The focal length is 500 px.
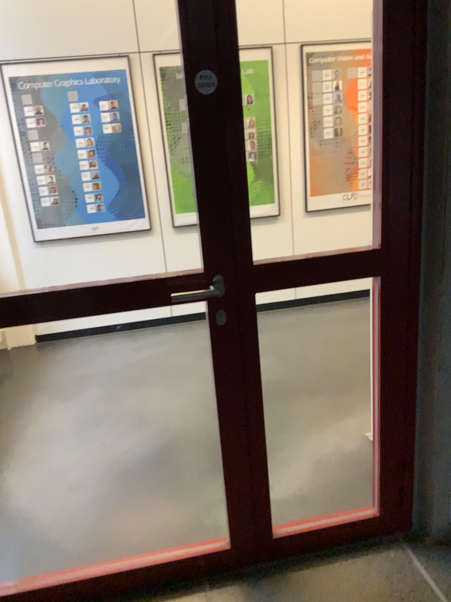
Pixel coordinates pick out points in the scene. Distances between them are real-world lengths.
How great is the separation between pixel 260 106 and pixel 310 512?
3089 mm

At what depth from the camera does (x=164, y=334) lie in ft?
13.7

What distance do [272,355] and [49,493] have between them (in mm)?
1811

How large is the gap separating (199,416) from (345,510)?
1.07 m

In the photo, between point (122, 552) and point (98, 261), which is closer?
point (122, 552)

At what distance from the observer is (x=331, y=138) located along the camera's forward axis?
162 inches

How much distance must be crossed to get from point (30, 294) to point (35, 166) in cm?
268

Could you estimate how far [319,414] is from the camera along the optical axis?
275 cm

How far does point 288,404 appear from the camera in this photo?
2.88 metres

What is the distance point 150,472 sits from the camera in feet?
7.72

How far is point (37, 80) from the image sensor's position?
362 cm

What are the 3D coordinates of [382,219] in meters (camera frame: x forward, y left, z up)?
(1.54, -0.49, 0.24)

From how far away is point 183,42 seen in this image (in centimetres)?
128

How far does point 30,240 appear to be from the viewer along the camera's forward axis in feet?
12.8

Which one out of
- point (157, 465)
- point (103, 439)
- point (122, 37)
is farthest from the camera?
point (122, 37)

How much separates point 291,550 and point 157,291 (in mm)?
1080

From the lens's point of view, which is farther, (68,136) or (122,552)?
(68,136)

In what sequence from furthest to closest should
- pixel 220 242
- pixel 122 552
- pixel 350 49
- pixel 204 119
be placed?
pixel 350 49 → pixel 122 552 → pixel 220 242 → pixel 204 119

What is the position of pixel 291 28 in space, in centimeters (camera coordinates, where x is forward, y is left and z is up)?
(385, -52, 207)

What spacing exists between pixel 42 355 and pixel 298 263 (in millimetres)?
2999

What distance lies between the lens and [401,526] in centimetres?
183

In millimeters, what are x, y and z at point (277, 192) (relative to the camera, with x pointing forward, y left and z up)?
(4164, -443, 853)

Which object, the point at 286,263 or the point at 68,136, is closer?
the point at 286,263
